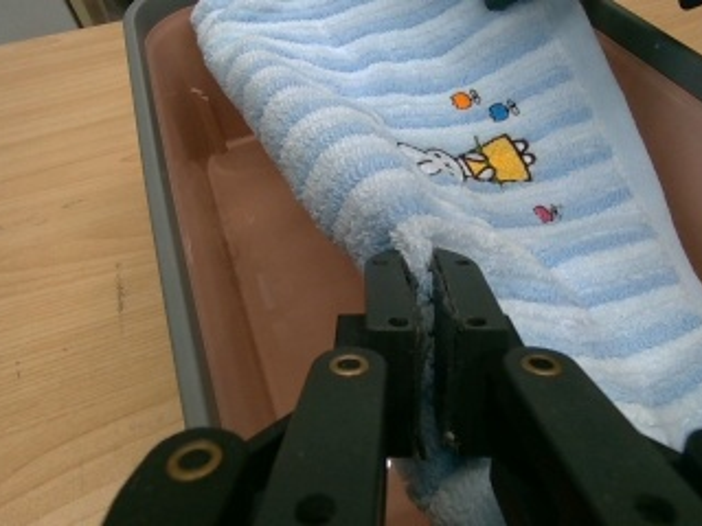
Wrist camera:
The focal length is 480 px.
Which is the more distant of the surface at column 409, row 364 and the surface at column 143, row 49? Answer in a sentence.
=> The surface at column 143, row 49 lies farther out.
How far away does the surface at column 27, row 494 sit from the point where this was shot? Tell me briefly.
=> 17.2 centimeters or so.
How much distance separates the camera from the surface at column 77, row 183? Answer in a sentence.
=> The surface at column 77, row 183 sits about 27.4 centimeters away.
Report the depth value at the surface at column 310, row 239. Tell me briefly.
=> Looks like 23.5 centimeters.
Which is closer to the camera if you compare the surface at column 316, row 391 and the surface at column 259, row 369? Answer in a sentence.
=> The surface at column 316, row 391 is closer to the camera.
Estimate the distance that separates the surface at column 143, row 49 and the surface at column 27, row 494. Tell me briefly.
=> approx 17.4 centimeters
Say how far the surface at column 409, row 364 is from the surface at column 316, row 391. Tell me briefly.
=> Somewhere around 2.0 centimeters.
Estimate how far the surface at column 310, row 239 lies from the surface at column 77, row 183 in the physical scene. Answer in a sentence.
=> I get 14.4 centimeters.
